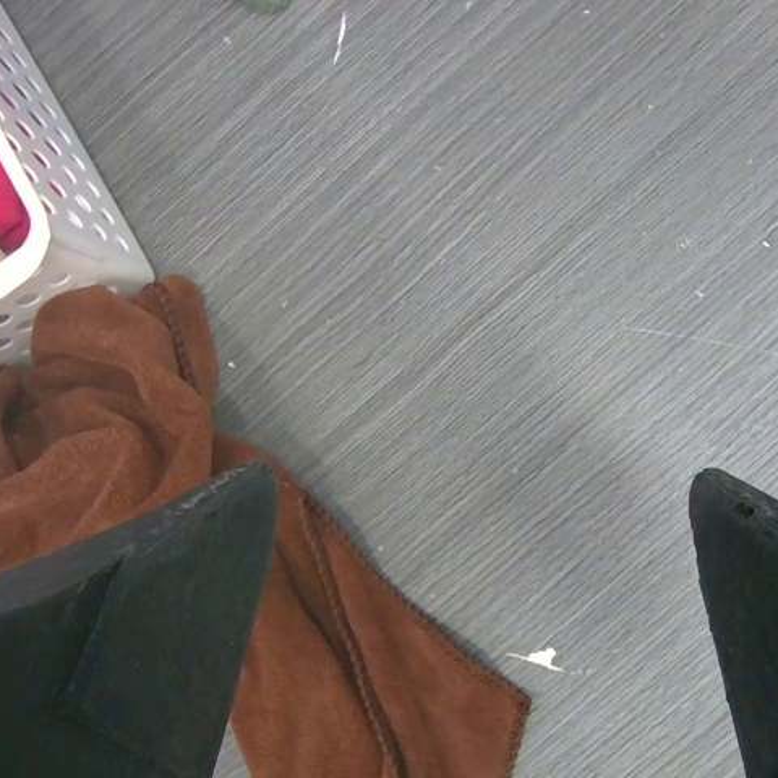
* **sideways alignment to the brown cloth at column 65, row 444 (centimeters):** left 15.0
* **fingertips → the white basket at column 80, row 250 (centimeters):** 20.8
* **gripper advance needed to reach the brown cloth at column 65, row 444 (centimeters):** 6.4
